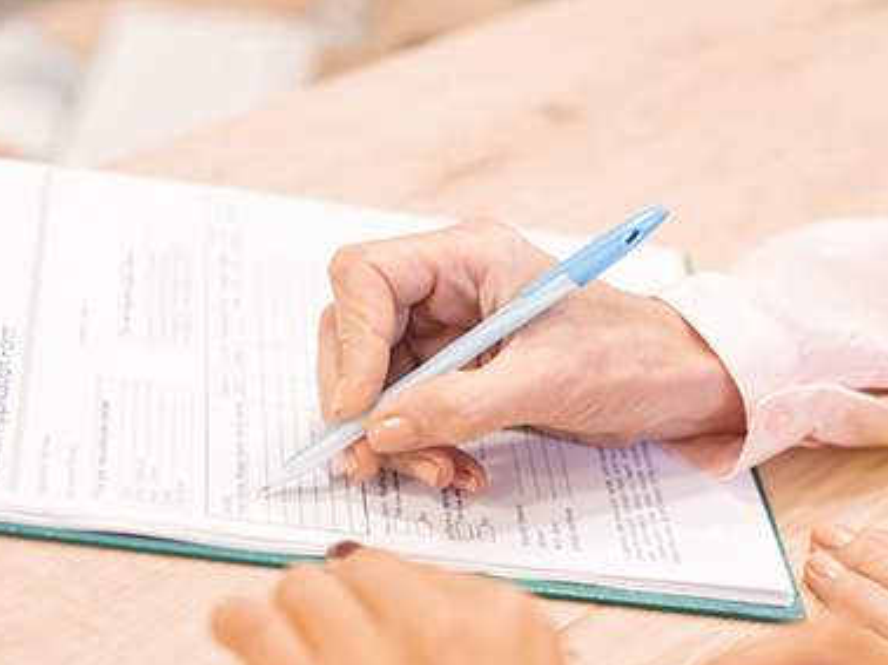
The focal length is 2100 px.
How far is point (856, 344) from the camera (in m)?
0.706
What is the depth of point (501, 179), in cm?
78.4
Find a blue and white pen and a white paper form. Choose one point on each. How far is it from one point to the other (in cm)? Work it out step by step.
Blue and white pen: pixel (482, 339), depth: about 63.2 cm
White paper form: pixel (224, 395), depth: about 65.3 cm
Difference across the image: about 8.1 cm
Depth difference = 65.3 - 63.2 = 2.1 cm
Distance = sqrt(difference across the image^2 + depth difference^2) = sqrt(8.1^2 + 2.1^2) = 8.4 cm
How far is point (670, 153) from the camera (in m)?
0.818
